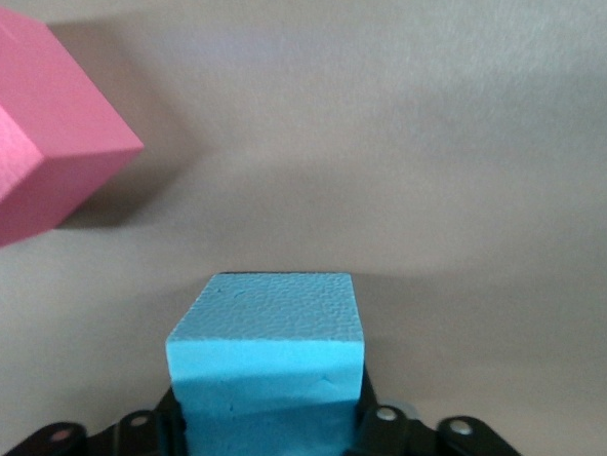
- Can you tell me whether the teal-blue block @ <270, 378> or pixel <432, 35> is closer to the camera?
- The teal-blue block @ <270, 378>
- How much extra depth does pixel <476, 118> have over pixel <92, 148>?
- Around 2.4 cm
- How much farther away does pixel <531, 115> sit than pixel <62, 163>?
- Around 3.4 cm
